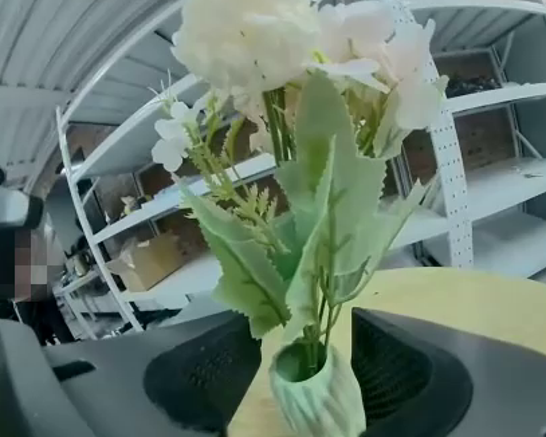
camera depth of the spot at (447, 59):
83 centimeters
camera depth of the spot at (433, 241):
114 centimeters
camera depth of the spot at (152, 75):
109 centimeters
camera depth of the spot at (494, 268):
64 centimeters
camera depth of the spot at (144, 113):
79 centimeters
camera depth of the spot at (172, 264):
129 centimeters
